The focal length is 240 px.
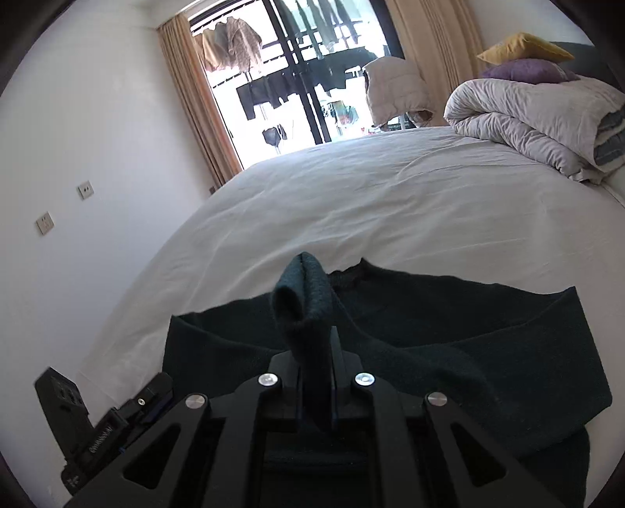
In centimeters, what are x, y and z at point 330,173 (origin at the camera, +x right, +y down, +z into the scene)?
(5.7, -31.1, 72.3)

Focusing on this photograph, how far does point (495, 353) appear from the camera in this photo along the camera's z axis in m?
0.16

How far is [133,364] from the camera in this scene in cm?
28.7

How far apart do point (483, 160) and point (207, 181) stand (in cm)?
231.6

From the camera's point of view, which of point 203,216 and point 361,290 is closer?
point 361,290

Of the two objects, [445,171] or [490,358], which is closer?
[490,358]

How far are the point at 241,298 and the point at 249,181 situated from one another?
751 millimetres

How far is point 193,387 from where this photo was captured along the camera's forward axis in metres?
0.22

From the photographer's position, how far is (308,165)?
0.90 m

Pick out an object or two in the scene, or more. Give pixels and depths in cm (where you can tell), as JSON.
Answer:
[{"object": "window", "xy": [293, 78]}, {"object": "purple cushion", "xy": [527, 72]}, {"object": "folded grey duvet", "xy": [527, 113]}, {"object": "quilted jacket", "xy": [395, 86], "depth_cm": 145.5}, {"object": "garment", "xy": [303, 293]}, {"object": "bed", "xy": [391, 203], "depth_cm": 45.0}]

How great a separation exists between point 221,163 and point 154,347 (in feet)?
7.56

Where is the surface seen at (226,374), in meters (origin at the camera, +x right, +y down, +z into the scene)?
(-0.092, 0.110, 0.224)

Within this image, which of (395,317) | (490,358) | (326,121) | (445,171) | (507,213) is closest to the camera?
(490,358)

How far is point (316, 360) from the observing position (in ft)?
0.27

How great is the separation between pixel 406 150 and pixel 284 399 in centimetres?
92.0

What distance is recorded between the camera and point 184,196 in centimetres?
180.4

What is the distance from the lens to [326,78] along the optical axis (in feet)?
7.18

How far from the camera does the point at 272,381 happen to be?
0.07 m
